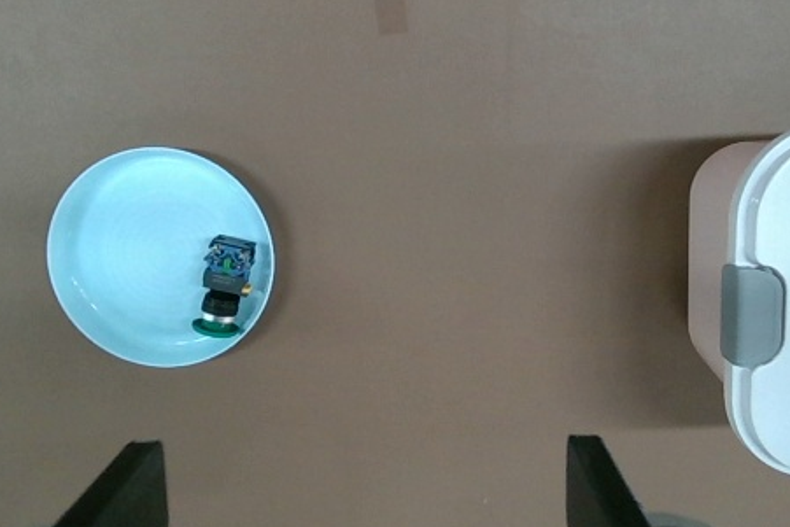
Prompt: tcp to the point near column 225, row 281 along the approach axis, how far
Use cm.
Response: 37.6

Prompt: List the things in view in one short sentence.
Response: In view are a light blue plate, a small black and green component, part of a pink and white container with a grey latch, and two dark gripper fingers on a brown surface.

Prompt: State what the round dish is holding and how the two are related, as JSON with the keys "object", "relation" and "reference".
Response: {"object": "small black component with a green end", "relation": "on", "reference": "light blue plate"}

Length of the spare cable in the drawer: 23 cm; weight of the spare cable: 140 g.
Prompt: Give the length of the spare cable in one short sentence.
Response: The spare cable is 23 cm long.

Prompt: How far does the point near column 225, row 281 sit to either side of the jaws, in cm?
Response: 14.1 to the left

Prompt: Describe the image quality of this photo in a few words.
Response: Slightly soft, evenly lit.

